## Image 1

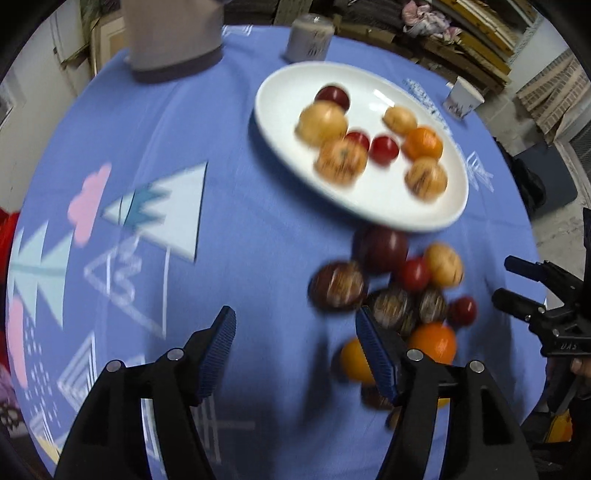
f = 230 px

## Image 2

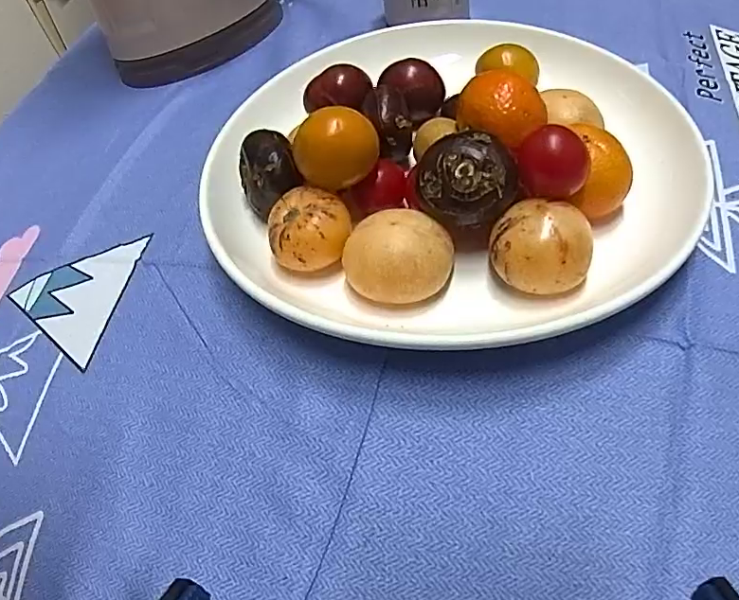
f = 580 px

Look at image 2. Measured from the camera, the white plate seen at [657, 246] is 9.3 inches away.
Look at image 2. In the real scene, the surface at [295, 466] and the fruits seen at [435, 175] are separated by 5.2 inches, point to point.
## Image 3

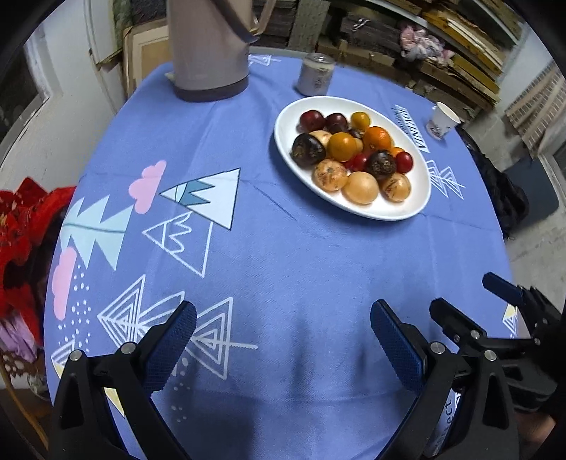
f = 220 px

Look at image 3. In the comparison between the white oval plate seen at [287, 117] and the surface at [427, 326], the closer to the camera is the surface at [427, 326].
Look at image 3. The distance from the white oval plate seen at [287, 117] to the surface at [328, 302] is 10.4 inches.
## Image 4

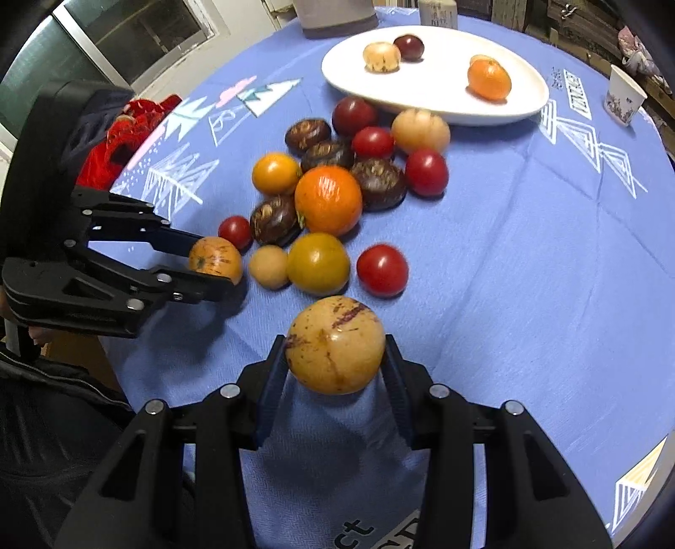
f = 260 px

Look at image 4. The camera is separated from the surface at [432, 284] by 6.0 inches.
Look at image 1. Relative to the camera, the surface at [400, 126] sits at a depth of 9.2 inches.
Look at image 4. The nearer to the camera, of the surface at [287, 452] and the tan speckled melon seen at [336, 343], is the tan speckled melon seen at [336, 343].
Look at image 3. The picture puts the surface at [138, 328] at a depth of 7.3 inches.
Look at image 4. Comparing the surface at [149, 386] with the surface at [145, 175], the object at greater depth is the surface at [145, 175].
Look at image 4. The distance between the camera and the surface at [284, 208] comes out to 6.8 inches.
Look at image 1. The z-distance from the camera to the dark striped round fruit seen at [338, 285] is 6.0 inches.
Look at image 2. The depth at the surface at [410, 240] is 9.3 inches.
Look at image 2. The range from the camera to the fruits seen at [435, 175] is 9.3 inches.
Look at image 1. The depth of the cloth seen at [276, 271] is 6.6 inches.
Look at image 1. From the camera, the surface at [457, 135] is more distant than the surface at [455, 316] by 5.7 inches.
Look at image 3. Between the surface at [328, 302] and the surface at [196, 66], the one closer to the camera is the surface at [328, 302].
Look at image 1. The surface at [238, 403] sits 5.0 inches from the camera.
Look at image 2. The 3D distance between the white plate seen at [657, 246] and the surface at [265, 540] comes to 8.2 inches.
